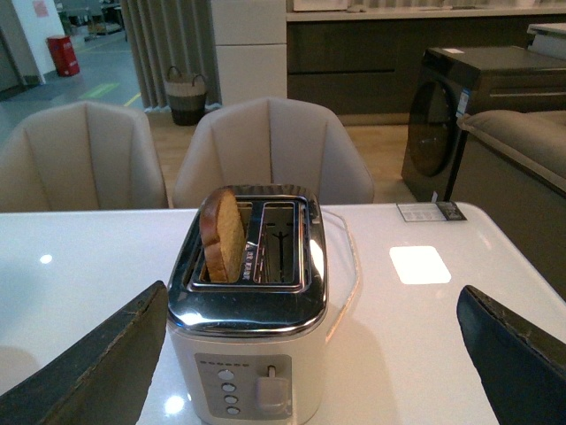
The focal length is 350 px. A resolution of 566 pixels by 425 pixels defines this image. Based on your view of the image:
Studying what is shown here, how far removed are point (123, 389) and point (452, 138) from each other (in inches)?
76.98

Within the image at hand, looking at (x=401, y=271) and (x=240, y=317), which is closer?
(x=240, y=317)

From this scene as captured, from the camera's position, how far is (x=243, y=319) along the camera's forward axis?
0.950ft

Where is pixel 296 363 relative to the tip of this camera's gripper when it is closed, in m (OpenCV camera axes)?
(0.004, 0.106, 0.208)

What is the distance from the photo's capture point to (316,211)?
0.429 m

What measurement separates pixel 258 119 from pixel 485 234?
59.8cm

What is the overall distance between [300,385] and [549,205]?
4.155 ft

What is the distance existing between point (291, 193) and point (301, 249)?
11.1cm

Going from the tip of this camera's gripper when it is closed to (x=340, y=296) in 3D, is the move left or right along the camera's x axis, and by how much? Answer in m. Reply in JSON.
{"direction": "right", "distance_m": 0.083}

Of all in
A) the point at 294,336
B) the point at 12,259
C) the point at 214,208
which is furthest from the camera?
the point at 12,259

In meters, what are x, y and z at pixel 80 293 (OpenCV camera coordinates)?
(-0.337, 0.127, 0.580)

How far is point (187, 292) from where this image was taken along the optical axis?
1.033 feet

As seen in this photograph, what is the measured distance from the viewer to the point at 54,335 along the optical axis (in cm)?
50.8

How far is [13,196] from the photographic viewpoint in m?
0.889

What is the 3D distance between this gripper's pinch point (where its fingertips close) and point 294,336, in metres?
0.204

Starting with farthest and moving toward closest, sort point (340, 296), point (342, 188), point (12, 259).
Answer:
1. point (342, 188)
2. point (12, 259)
3. point (340, 296)

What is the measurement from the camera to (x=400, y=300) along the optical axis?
1.835 feet

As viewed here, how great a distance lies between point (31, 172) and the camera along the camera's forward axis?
93.0cm

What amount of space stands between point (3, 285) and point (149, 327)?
0.683 metres

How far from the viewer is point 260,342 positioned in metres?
0.287

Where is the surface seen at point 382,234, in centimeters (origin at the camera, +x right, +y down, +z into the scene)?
(20.0, 3.5, 70.9)

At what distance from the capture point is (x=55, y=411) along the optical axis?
0.058 m

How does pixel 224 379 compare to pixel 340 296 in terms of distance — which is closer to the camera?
pixel 224 379

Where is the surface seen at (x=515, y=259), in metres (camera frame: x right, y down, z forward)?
(0.428, 0.079, 0.644)

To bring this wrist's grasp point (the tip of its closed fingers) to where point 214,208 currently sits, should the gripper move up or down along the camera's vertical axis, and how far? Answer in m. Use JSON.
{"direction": "up", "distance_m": 0.031}

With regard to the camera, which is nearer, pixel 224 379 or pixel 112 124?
pixel 224 379

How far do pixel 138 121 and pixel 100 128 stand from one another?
11.4 cm
